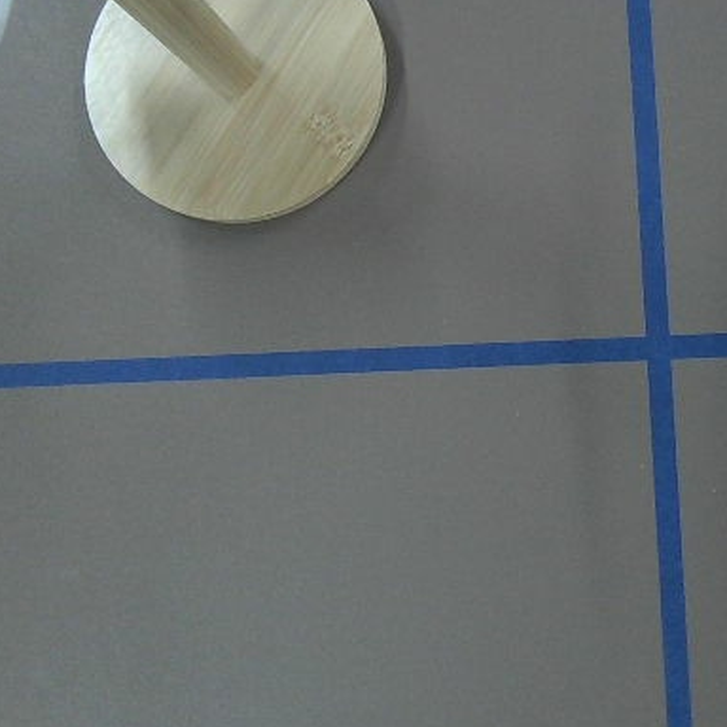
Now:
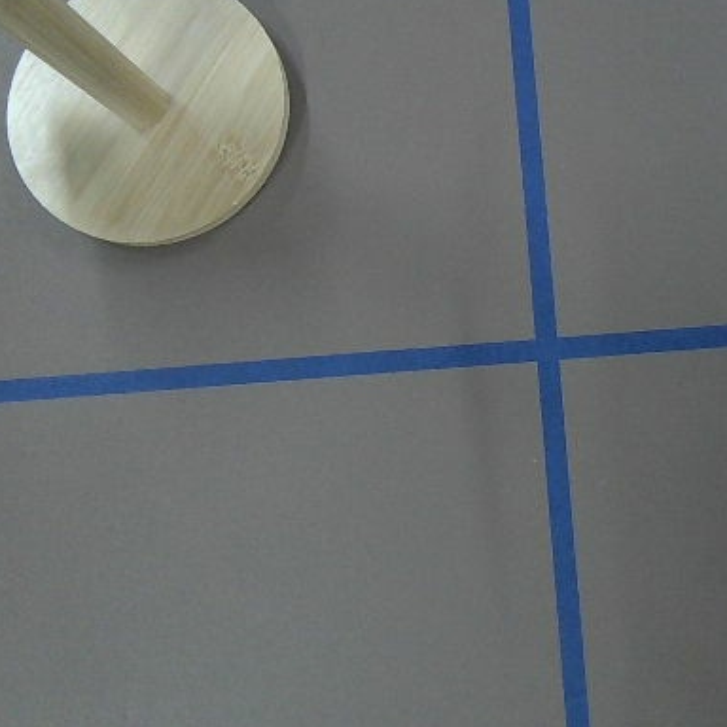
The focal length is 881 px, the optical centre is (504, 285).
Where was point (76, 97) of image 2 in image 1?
[160, 59]
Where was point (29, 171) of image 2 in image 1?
[108, 138]
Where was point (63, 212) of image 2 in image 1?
[144, 184]
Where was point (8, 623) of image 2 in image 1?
[83, 616]
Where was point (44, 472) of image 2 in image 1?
[122, 459]
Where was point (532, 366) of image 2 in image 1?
[642, 365]
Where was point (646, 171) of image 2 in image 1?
out of view
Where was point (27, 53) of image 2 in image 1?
[108, 11]
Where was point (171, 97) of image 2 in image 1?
[261, 63]
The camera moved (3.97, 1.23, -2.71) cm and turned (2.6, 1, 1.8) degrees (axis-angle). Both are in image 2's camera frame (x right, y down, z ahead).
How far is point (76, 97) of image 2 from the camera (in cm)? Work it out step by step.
In image 1: (160, 59)
Lens distortion: small
Without the rotation = (160, 59) rotated by (-2.6, -1, -1.8) degrees = (139, 111)
Shift in x = 139 - 76 = 63 px
Pixels from centre = 139 - 504 = -365 px
Depth = (focal length * move right - pixels from centre * move ahead) / shift = (881 * 3.97 - (-365) * (-2.71)) / 63 = (3497.57 - 989.15) / 63 = 2508.42 / 63 = 39.8 cm
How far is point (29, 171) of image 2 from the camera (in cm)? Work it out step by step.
In image 1: (108, 138)
Lens distortion: small
Without the rotation = (108, 138) rotated by (-2.6, -1, -1.8) degrees = (88, 191)
Shift in x = 88 - 29 = 59 px
Pixels from centre = 88 - 504 = -416 px
Depth = (focal length * move right - pixels from centre * move ahead) / shift = (881 * 3.97 - (-416) * (-2.71)) / 59 = (3497.57 - 1127.36) / 59 = 2370.21 / 59 = 40.2 cm
